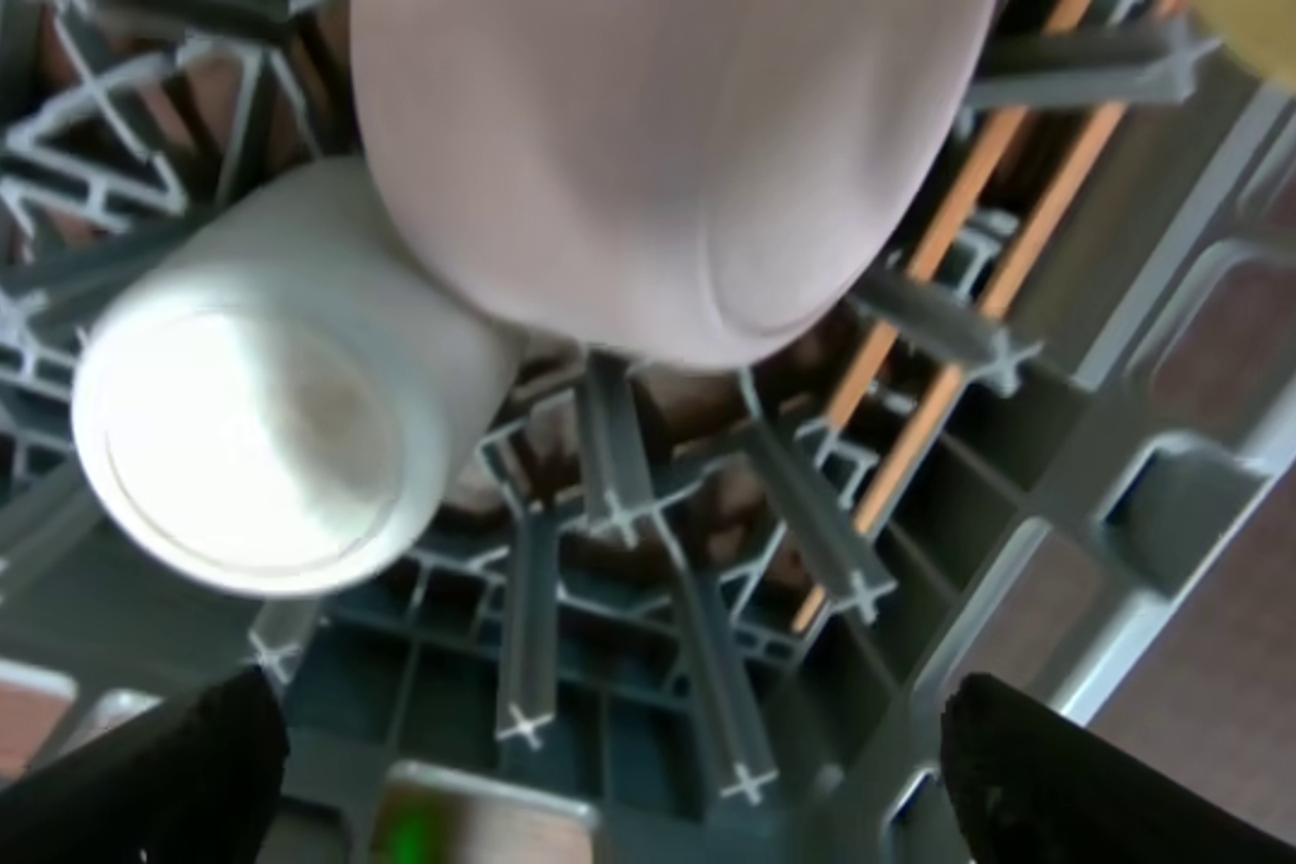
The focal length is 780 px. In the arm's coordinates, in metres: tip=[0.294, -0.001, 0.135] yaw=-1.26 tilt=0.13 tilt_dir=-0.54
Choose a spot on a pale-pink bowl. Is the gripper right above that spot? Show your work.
Pale-pink bowl: pixel (656, 166)
Spot straight below the gripper: (569, 408)
Error right in the picture ≈ 0.008 m
Error up in the picture ≈ 0.061 m
Picture right, in the arm's axes = (cos(yaw), sin(yaw)) = (cos(-1.26), sin(-1.26)) = (0.306, -0.952)
Picture up, in the arm's axes = (-sin(yaw), cos(yaw)) = (0.952, 0.306)
Move = error right × picture right + error up × picture up = 0.008 × (0.306, -0.952) + 0.061 × (0.952, 0.306) = (0.061, 0.011) m
Goal = tip + move = (0.294, -0.001) + (0.061, 0.011) = (0.355, 0.010) m
Length of the move = √(0.061² + 0.011²) = 0.062 m
Lined up (within 0.02 m)? 0.062 ≥ 0.02, so no
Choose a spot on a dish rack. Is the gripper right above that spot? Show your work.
Dish rack: pixel (1184, 457)
Spot straight below the gripper: (569, 408)
Error right in the picture ≈ 0.124 m
Error up in the picture ≈ 0.004 m
Picture right, in the arm's axes = (cos(yaw), sin(yaw)) = (cos(-1.26), sin(-1.26)) = (0.306, -0.952)
Picture up, in the arm's axes = (-sin(yaw), cos(yaw)) = (0.952, 0.306)
Move = error right × picture right + error up × picture up = 0.124 × (0.306, -0.952) + 0.004 × (0.952, 0.306) = (0.042, -0.117) m
Goal = tip + move = (0.294, -0.001) + (0.042, -0.117) = (0.336, -0.118) m
Length of the move = √(0.042² + (-0.117)²) = 0.124 m
Lined up (within 0.02 m)? 0.124 ≥ 0.02, so no
